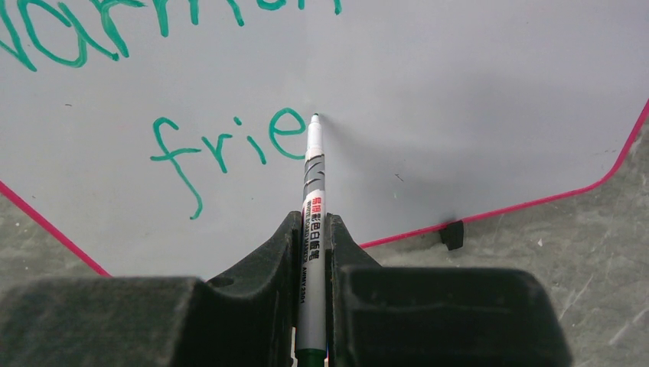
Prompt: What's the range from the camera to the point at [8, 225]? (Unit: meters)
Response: About 0.323 meters

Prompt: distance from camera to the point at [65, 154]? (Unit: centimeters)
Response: About 18.9 centimeters

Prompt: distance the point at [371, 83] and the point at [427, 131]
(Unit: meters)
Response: About 0.053 meters

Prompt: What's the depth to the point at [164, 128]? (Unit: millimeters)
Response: About 188 millimeters

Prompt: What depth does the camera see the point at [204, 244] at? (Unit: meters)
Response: About 0.252 meters

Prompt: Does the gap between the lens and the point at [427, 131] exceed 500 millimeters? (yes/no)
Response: No

